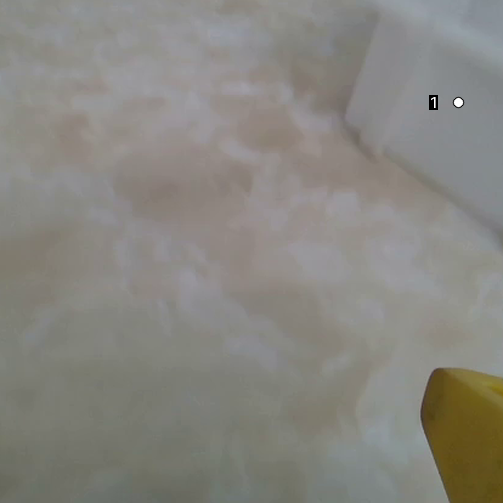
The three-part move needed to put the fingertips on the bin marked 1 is twelve centimetres right, two centimetres up and fourteen centimetres forward.
